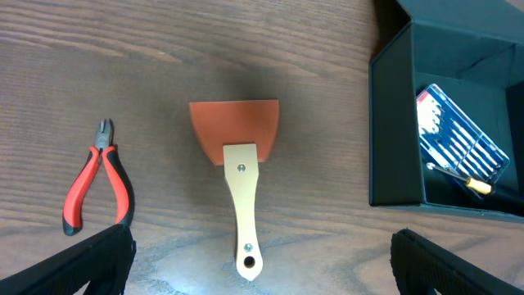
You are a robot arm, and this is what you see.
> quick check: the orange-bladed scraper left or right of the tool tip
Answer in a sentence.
To grasp the orange-bladed scraper, the jaws have to slide left.
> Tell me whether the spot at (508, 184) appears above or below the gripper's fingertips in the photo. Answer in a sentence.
In the photo, the spot at (508, 184) is above the gripper's fingertips.
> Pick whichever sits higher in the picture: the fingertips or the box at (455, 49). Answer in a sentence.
The box at (455, 49) is higher in the picture.
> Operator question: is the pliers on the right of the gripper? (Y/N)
N
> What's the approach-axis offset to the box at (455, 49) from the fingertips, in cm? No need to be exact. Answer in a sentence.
The forward distance from the fingertips along the tool axis to the box is 24 centimetres.
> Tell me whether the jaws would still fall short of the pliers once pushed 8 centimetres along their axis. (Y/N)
Y
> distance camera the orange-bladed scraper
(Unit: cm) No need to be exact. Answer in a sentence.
In camera coordinates, the orange-bladed scraper has a depth of 28 centimetres.
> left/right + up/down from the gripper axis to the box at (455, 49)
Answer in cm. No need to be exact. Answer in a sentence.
The in-plane displacement from the gripper axis to the box at (455, 49) amounts to 21 centimetres right and 4 centimetres up.
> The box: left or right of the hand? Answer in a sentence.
Horizontally, the box is offset from the gripper to the right.
